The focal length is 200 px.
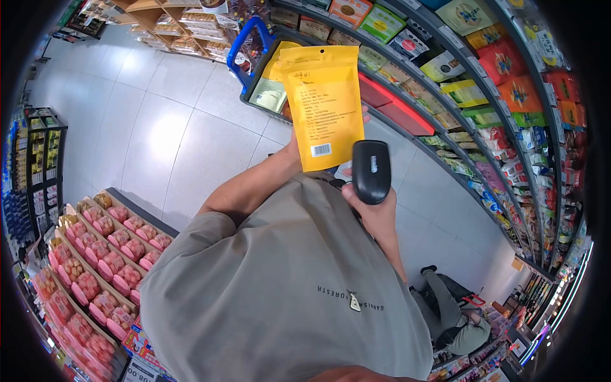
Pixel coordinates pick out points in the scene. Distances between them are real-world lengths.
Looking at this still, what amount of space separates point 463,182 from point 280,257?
205.3 centimetres

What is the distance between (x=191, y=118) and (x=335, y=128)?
1323mm

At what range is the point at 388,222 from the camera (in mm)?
304

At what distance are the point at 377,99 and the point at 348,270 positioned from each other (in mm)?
1195

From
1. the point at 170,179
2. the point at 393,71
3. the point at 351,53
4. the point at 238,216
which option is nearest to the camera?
the point at 351,53

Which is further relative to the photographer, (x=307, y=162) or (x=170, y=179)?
(x=170, y=179)

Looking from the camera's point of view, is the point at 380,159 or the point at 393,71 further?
the point at 393,71

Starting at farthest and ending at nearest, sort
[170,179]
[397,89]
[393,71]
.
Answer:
[170,179]
[397,89]
[393,71]

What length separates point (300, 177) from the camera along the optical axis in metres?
0.428

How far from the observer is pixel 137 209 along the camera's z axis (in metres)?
1.303

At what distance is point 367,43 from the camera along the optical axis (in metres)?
0.626

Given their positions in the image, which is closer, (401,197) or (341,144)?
(341,144)

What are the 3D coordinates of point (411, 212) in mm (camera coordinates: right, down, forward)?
(994, 185, 1536)

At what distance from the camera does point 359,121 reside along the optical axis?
35.0cm

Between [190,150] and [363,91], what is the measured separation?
1282 mm

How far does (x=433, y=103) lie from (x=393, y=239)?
93.6 centimetres

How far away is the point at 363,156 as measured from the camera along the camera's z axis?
0.945 ft

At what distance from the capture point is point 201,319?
0.444 feet

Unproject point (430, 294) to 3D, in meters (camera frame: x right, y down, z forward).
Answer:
(1.464, 1.161, 1.608)

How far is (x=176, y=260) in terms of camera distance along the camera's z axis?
17.1cm

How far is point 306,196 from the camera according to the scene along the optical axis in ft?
1.278

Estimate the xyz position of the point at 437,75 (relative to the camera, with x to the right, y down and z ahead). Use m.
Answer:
(0.584, -0.493, 0.562)

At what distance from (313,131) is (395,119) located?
3.947 ft
